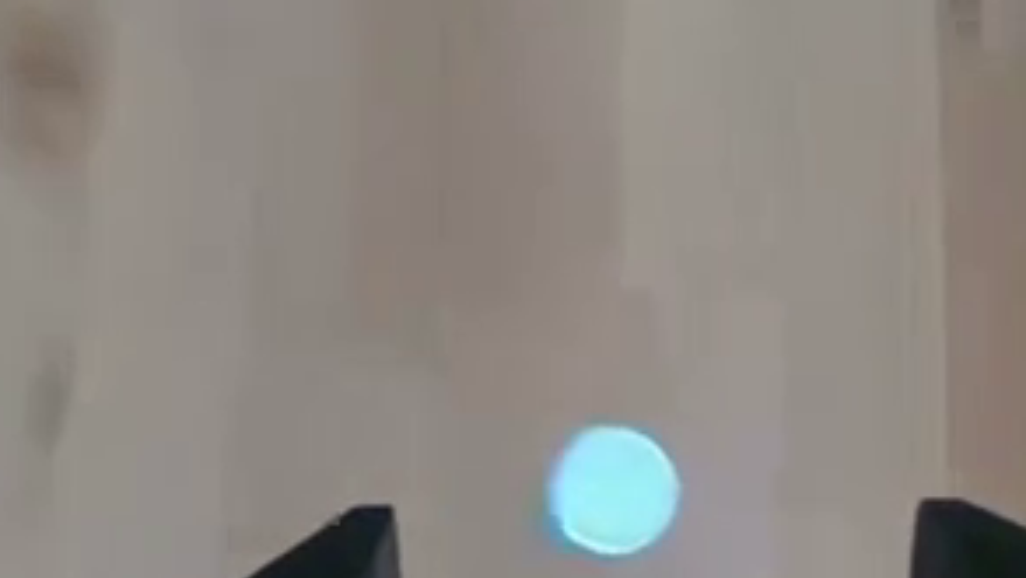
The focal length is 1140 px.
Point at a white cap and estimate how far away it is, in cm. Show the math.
Pixel: (618, 492)
Edges: (544, 492), (681, 492)
Span in the image = 681 - 544 = 137 px
True span ≈ 2.9 cm
Distance = focal length · true span / span in the image = 1140 · 2.9 / 137 = 24.1 cm
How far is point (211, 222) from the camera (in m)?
0.30
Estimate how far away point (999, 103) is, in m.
0.33
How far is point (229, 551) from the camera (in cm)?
28.9
